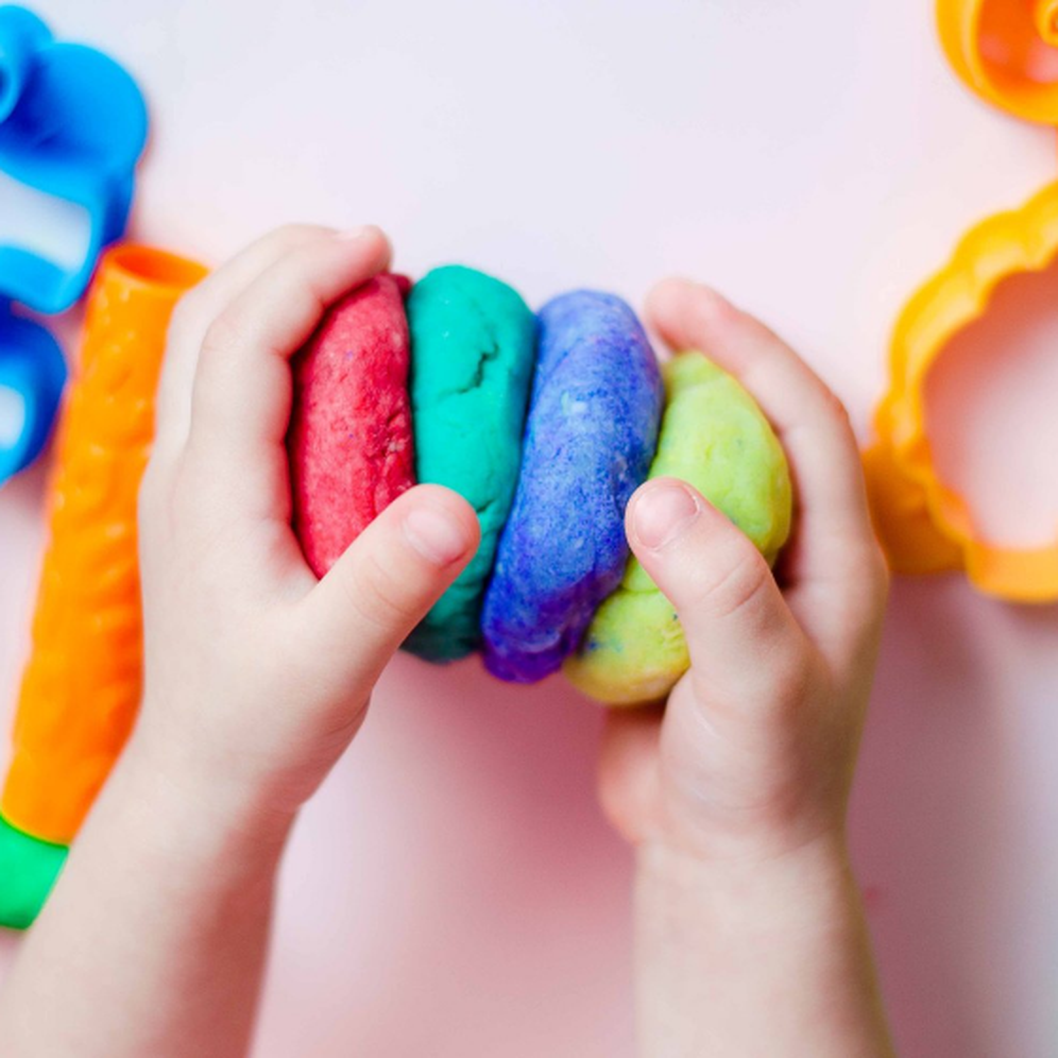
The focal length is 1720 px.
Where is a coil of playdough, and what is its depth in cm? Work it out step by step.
Position in the image: (469, 426)
Edges: (458, 656), (473, 271)
Span in the image = √((473 − 458)² + (656 − 271)²) = 385 px
Physical span ≈ 6.2 cm
Depth = focal length × physical span / span in the image = 1720 × 6.2 / 385 = 27.7 cm
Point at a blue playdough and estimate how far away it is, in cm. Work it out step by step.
Position in the image: (573, 484)
Edges: (528, 681), (614, 299)
Span in the image = √((614 − 528)² + (681 − 299)²) = 392 px
Physical span ≈ 6.2 cm
Depth = focal length × physical span / span in the image = 1720 × 6.2 / 392 = 27.2 cm
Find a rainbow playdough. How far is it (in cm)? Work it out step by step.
Position in the image: (548, 471)
Edges: (333, 312), (771, 558)
Span in the image = √((771 − 333)² + (558 − 312)²) = 502 px
Physical span ≈ 8.1 cm
Depth = focal length × physical span / span in the image = 1720 × 8.1 / 502 = 27.8 cm
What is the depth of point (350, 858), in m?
0.361
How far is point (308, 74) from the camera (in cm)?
32.8
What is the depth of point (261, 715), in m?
0.273
